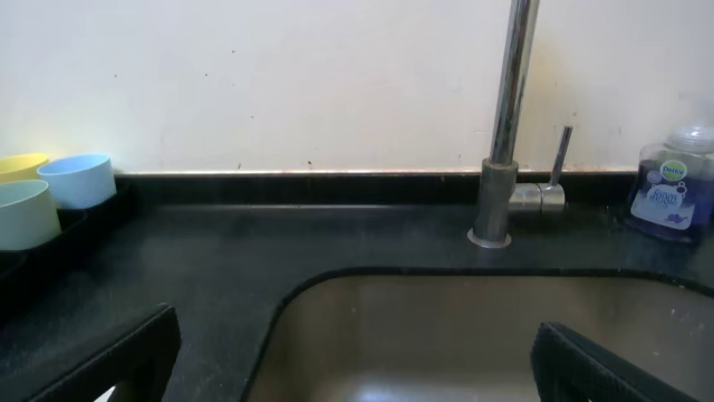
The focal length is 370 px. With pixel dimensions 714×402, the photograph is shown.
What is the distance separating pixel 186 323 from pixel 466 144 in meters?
0.40

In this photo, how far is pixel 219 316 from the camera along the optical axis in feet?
1.08

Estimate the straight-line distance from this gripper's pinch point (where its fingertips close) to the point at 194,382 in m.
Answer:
0.22

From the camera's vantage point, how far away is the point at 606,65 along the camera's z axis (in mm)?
460

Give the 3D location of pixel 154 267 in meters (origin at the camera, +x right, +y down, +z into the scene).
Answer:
(-0.223, 0.070, 0.403)

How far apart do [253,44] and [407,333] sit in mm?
394

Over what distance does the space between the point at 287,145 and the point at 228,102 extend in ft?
0.32

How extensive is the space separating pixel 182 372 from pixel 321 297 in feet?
0.46

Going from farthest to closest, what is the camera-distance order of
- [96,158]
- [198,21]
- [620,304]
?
[96,158] → [198,21] → [620,304]

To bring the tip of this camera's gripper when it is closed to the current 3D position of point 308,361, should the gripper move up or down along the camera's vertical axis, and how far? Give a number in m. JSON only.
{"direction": "down", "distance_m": 0.113}

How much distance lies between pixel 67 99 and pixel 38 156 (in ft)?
0.33

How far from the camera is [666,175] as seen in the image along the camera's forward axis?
424 millimetres

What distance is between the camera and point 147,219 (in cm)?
50.6

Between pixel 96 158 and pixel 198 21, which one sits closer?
pixel 198 21

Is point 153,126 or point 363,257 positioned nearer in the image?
point 363,257

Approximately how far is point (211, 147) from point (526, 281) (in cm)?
44.0

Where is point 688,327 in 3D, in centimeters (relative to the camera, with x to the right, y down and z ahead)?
(31.5, 11.6, 34.3)

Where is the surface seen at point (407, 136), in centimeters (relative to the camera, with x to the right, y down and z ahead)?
(7.3, -9.4, 50.8)

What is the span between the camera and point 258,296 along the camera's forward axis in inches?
13.85

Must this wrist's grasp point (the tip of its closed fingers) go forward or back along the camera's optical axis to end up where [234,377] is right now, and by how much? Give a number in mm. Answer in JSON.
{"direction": "forward", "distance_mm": 168}

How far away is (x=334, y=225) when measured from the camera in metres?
0.47

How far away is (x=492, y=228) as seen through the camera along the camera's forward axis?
41.7 centimetres

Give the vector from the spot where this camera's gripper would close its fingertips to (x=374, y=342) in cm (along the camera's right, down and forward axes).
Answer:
(1.9, 10.7, 27.7)

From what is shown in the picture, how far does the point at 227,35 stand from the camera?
0.46 metres

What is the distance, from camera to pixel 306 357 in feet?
1.12

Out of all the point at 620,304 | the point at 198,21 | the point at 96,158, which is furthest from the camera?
the point at 96,158

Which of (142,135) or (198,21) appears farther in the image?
(142,135)
